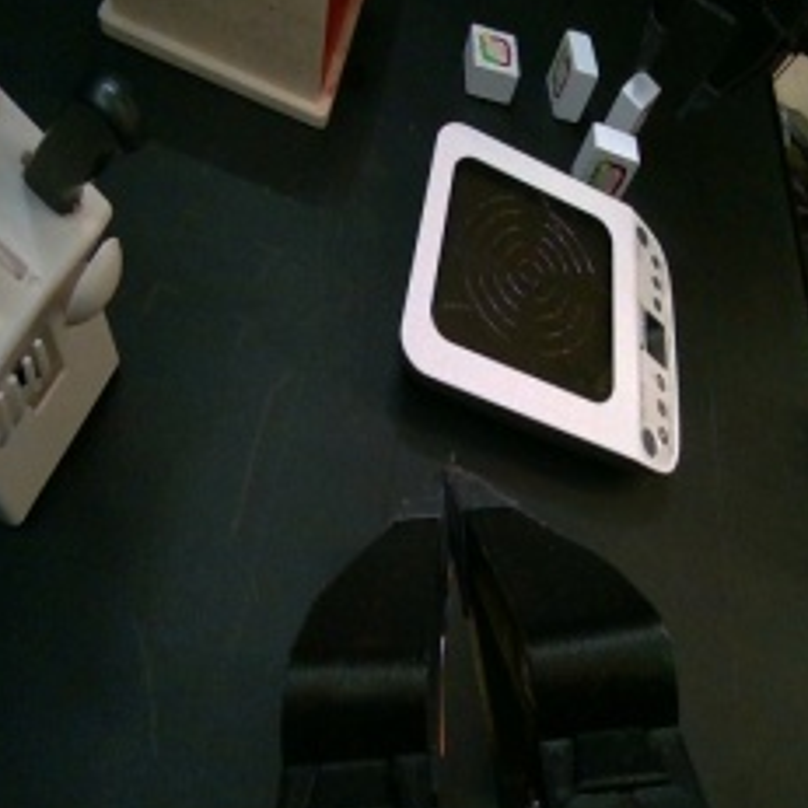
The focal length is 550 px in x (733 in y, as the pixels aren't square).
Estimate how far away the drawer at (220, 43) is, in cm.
39.0
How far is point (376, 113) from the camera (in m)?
0.42
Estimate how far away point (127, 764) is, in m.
0.24
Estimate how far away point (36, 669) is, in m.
0.25
